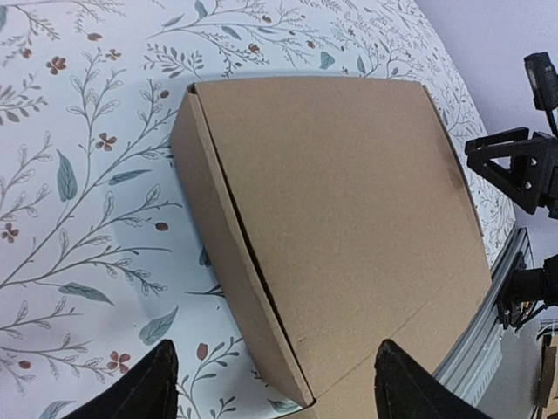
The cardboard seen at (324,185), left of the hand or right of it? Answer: right
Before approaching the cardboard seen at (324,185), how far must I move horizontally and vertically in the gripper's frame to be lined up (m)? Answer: right by 0.028 m, then up by 0.025 m
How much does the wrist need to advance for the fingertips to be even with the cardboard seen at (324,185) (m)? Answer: 0.098 m
